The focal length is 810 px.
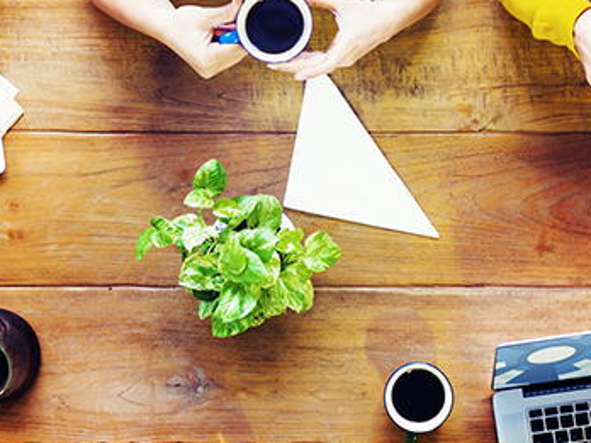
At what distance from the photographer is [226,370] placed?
57.6 inches

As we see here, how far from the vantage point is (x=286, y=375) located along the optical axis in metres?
1.46

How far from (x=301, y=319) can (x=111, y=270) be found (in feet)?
1.18

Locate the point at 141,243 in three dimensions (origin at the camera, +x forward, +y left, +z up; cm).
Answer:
(126, 24, -3)

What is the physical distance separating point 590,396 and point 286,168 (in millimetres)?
689

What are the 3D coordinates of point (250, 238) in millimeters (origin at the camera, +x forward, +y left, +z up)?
(1191, 67, -26)

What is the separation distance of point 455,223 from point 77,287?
71 centimetres

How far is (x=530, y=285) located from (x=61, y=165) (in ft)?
2.93

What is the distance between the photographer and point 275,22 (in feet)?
4.59

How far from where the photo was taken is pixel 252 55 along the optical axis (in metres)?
1.37

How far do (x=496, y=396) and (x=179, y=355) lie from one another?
58 centimetres

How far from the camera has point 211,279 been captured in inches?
48.7

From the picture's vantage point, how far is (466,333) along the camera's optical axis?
58.5 inches

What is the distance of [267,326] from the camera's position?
57.8 inches

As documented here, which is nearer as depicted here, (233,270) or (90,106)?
(233,270)

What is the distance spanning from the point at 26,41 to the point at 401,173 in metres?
0.74

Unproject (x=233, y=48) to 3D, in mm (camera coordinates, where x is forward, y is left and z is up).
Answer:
(1432, 109, 301)

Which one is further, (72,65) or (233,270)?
(72,65)

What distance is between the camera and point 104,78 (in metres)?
1.51

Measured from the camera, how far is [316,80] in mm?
1512
